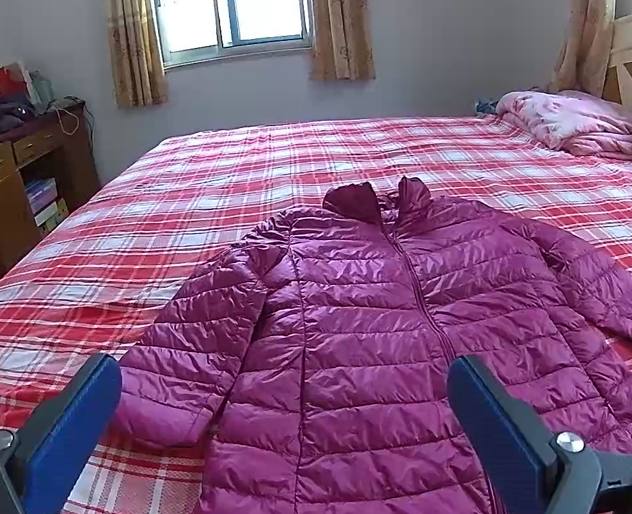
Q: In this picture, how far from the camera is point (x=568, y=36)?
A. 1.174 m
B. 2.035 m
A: A
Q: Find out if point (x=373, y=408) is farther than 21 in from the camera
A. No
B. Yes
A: A
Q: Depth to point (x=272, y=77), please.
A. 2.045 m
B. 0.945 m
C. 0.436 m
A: A
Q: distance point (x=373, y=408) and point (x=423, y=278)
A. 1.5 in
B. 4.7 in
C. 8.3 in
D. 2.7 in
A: C
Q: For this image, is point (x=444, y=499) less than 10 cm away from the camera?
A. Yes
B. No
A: B
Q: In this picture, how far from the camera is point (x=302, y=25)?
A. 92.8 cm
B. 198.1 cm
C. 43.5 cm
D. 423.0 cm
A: B
